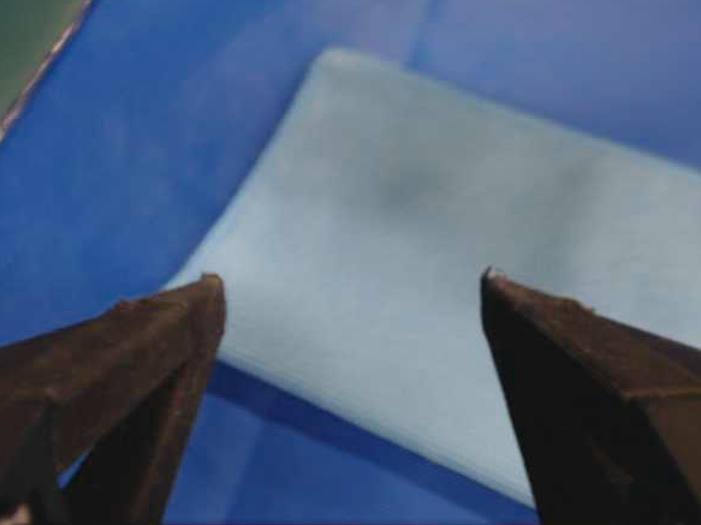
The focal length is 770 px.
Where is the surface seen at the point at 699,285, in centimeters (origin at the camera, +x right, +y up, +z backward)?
(12.2, -0.8, -26.8)

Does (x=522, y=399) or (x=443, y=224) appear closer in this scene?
(x=522, y=399)

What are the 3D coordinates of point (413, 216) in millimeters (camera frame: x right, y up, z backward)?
(24, 17, -289)

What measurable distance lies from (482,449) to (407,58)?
0.178 m

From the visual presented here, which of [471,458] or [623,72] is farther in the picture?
[623,72]

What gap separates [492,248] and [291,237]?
0.075 metres

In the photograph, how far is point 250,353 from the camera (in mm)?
265

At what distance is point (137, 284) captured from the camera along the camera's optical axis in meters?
0.285

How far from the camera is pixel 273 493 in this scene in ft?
0.811

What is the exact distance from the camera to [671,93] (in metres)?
0.324

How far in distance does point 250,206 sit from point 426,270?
74mm

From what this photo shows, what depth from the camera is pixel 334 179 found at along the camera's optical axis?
0.302 meters

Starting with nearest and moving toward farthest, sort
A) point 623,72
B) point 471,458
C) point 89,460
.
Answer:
point 89,460
point 471,458
point 623,72

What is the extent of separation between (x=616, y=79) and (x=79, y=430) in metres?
0.294

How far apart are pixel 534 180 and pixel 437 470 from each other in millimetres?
117

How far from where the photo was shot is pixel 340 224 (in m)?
0.291

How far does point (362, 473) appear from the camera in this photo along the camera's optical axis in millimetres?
248

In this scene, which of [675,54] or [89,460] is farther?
[675,54]

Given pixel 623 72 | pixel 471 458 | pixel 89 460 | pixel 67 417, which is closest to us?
pixel 67 417

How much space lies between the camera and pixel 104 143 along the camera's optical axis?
32.0cm

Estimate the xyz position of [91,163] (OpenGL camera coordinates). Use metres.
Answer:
(-0.107, 0.041, -0.315)

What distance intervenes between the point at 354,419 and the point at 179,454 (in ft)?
0.401

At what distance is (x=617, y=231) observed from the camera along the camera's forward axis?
28.1 cm
